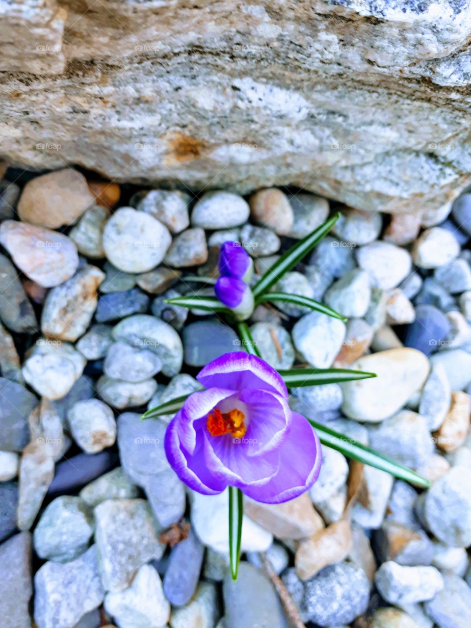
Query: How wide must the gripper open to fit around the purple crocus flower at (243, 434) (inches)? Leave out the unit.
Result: 1.8
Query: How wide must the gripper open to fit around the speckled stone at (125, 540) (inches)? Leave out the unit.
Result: 1.0
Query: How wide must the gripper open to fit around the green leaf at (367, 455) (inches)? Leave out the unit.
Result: 0.2
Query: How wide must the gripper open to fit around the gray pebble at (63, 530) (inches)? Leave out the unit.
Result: 1.0
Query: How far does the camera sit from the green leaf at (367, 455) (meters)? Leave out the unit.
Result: 0.217
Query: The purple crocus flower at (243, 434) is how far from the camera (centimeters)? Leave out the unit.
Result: 20.0
